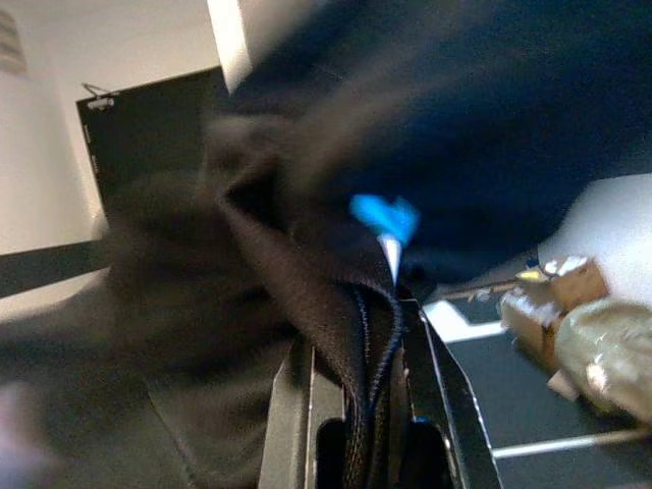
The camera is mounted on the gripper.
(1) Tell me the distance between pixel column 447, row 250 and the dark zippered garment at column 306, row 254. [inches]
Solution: Approx. 1.6 in
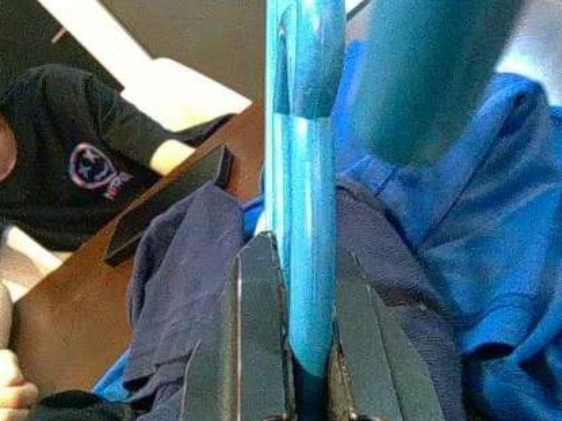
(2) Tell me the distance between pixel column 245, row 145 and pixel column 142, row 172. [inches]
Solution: Approx. 15.0 in
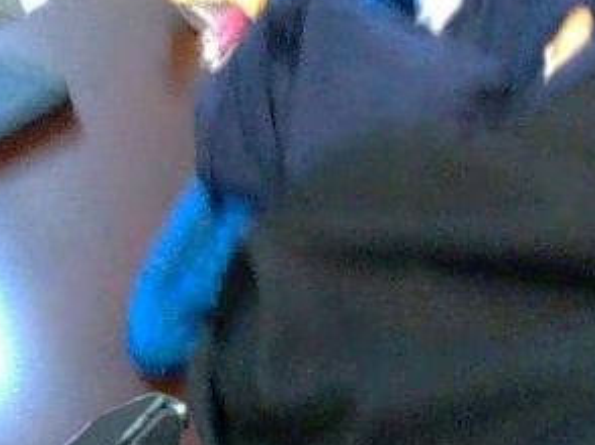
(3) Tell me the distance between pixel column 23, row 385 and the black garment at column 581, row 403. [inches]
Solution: Approx. 8.9 in
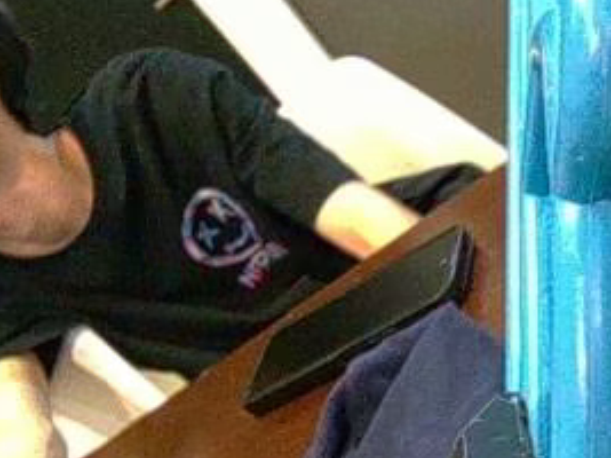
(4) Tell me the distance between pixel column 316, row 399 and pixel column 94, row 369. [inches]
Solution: Approx. 16.2 in
